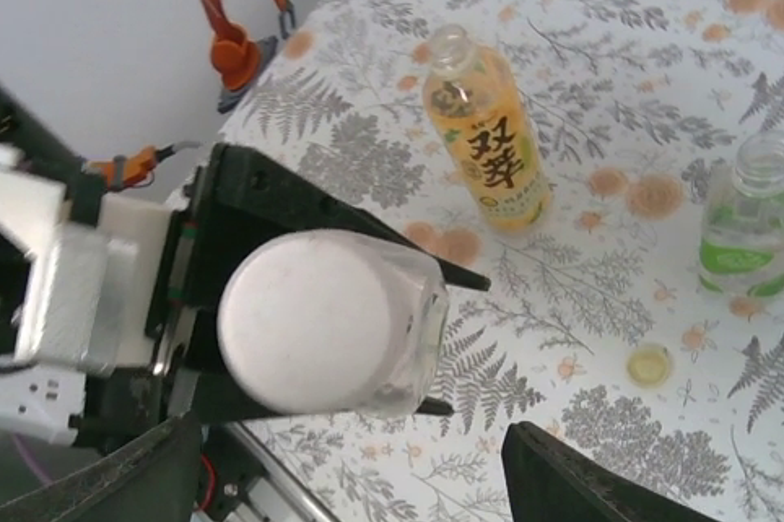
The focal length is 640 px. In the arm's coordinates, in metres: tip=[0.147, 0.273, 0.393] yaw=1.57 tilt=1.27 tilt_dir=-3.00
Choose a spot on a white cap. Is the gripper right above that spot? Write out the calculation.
White cap: pixel (314, 322)
Going straight down, the gripper lands at: (350, 429)
Gap right in the image ~ 0.003 m
Gap up in the image ~ 0.017 m
Image right, in the arm's axes = (cos(yaw), sin(yaw)) = (cos(1.57), sin(1.57)) = (0.001, 1.000)
Image up, in the arm's axes = (-sin(yaw), cos(yaw)) = (-1.000, 0.001)
Move = gap right * image right + gap up * image up = 0.003 * (0.001, 1.000) + 0.017 * (-1.000, 0.001) = (-0.017, 0.003) m
New position = tip + move = (0.147, 0.273) + (-0.017, 0.003) = (0.130, 0.276) m
Distance to move = sqrt((-0.017)**2 + 0.003**2) = 0.017 m
Lined up (within 0.02 m)? 0.017 < 0.02, so yes
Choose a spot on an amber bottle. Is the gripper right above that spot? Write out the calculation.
Amber bottle: pixel (488, 140)
Going straight down, the gripper lands at: (350, 429)
Gap right in the image ~ -0.007 m (measured in the arm's xy plane; from this camera angle, the point appears right of the landing spot)
Gap up in the image ~ 0.262 m
Image right, in the arm's axes = (cos(yaw), sin(yaw)) = (cos(1.57), sin(1.57)) = (0.001, 1.000)
Image up, in the arm's axes = (-sin(yaw), cos(yaw)) = (-1.000, 0.001)
Move = gap right * image right + gap up * image up = -0.007 * (0.001, 1.000) + 0.262 * (-1.000, 0.001) = (-0.262, -0.007) m
New position = tip + move = (0.147, 0.273) + (-0.262, -0.007) = (-0.115, 0.266) m
Distance to move = sqrt((-0.262)**2 + (-0.007)**2) = 0.262 m
Lined up (within 0.02 m)? 0.262 >= 0.02, so no
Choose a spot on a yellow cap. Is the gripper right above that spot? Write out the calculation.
Yellow cap: pixel (648, 365)
Going straight down, the gripper lands at: (350, 429)
Gap right in the image ~ 0.071 m
Gap up in the image ~ 0.131 m
Image right, in the arm's axes = (cos(yaw), sin(yaw)) = (cos(1.57), sin(1.57)) = (0.001, 1.000)
Image up, in the arm's axes = (-sin(yaw), cos(yaw)) = (-1.000, 0.001)
Move = gap right * image right + gap up * image up = 0.071 * (0.001, 1.000) + 0.131 * (-1.000, 0.001) = (-0.131, 0.071) m
New position = tip + move = (0.147, 0.273) + (-0.131, 0.071) = (0.016, 0.344) m
Distance to move = sqrt((-0.131)**2 + 0.071**2) = 0.149 m
Lined up (within 0.02 m)? 0.149 >= 0.02, so no
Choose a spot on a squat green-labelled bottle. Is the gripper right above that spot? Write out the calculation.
Squat green-labelled bottle: pixel (753, 221)
Going straight down, the gripper lands at: (350, 429)
Gap right in the image ~ 0.139 m
Gap up in the image ~ 0.170 m
Image right, in the arm's axes = (cos(yaw), sin(yaw)) = (cos(1.57), sin(1.57)) = (0.001, 1.000)
Image up, in the arm's axes = (-sin(yaw), cos(yaw)) = (-1.000, 0.001)
Move = gap right * image right + gap up * image up = 0.139 * (0.001, 1.000) + 0.170 * (-1.000, 0.001) = (-0.170, 0.139) m
New position = tip + move = (0.147, 0.273) + (-0.170, 0.139) = (-0.023, 0.412) m
Distance to move = sqrt((-0.170)**2 + 0.139**2) = 0.220 m
Lined up (within 0.02 m)? 0.220 >= 0.02, so no
